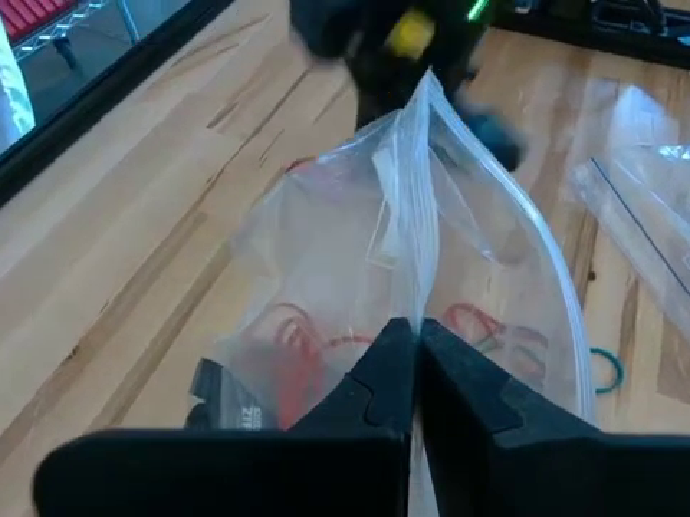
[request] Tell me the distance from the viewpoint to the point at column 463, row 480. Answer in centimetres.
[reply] 6.2 centimetres
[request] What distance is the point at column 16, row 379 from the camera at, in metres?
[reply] 0.295 metres
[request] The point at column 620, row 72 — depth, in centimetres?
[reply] 45.7 centimetres
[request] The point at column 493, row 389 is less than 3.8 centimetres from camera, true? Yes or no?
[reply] no
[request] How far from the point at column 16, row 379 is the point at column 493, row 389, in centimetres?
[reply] 32.6 centimetres
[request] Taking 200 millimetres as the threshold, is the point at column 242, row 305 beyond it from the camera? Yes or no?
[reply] yes
